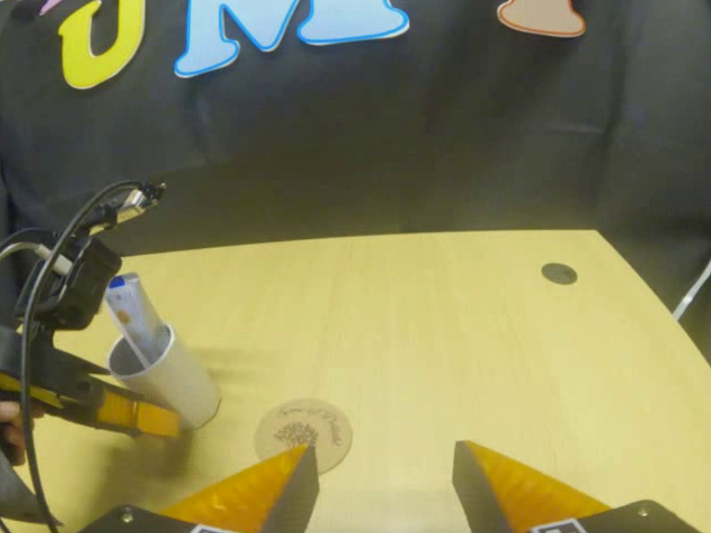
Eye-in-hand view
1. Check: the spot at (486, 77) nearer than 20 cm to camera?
no
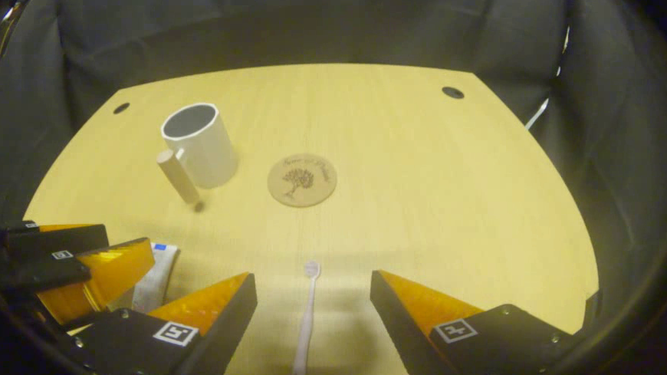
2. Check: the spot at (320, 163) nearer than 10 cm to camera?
no
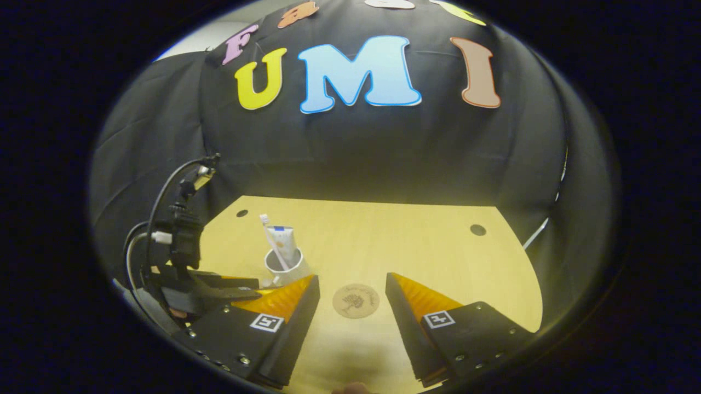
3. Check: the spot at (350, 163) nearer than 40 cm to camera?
no
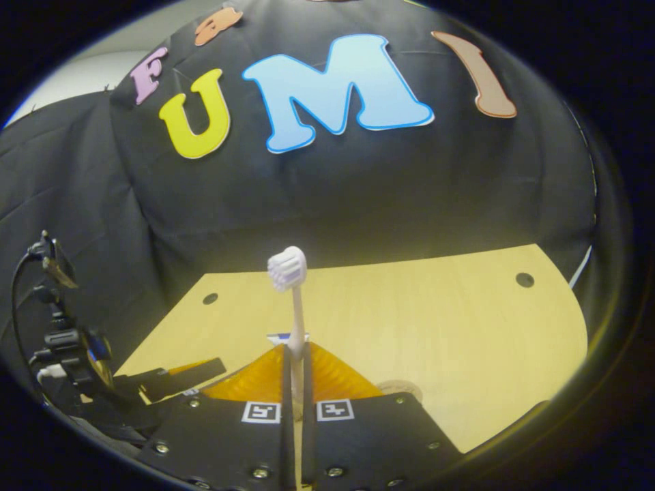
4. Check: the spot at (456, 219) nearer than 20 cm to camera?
no
